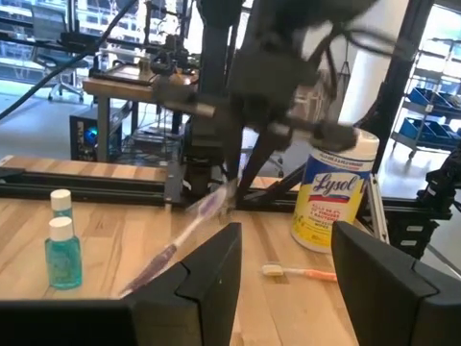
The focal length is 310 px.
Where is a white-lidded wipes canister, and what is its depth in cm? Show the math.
Position in the image: (335, 176)
Opposite edges: (302, 178), (361, 198)
Apparent span = sqrt((361 - 302)**2 + (198 - 178)**2) = 62 px
Real span ~ 10.2 cm
Distance from the camera = focal length * real span / apparent span = 310 * 10.2 / 62 = 51.0 cm
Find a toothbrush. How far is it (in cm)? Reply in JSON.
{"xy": [272, 269], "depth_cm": 47.4}
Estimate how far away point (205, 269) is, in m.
0.07
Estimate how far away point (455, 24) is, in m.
4.47
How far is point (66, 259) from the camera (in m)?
0.36
